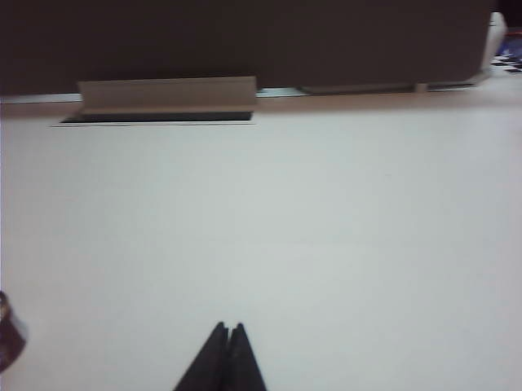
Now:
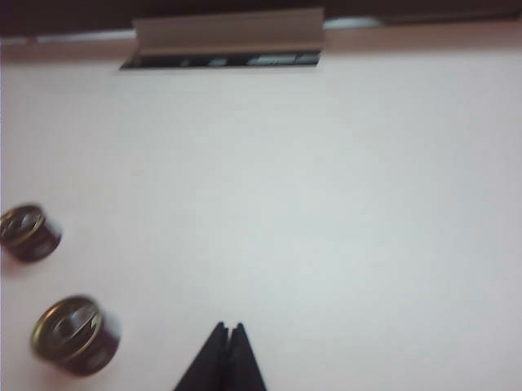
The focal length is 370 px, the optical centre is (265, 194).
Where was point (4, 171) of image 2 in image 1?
out of view
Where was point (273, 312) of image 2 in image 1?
[203, 300]
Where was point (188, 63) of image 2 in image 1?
[130, 120]
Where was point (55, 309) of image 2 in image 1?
out of view
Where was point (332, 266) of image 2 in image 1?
[262, 259]
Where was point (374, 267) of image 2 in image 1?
[302, 257]
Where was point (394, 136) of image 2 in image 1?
[317, 164]
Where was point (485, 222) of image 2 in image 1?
[397, 219]
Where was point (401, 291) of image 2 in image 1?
[327, 273]
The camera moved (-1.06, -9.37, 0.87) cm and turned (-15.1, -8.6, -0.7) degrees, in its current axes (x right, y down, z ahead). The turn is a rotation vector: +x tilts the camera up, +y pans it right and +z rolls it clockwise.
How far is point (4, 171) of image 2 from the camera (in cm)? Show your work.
In image 1: out of view, so can't triangulate
Depth ≈ 51.5 cm
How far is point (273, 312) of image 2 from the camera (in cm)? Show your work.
In image 1: (203, 300)
Lens distortion: small
With the camera's turn undone = (203, 300) rotated by (15.1, 8.6, 0.7) degrees = (260, 198)
Parallax in y = 198 − 312 = -114 px
Pixels from centre = 198 − 194 = 4 px
Depth = (focal length × move down − pixels from centre × move ahead) ÷ parallax = (370 × (-9.37) − 4 × 0.87) ÷ (-114) = (-3466.9 − 3.48) ÷ (-114) = -3470.38 ÷ (-114) = 30.4 cm
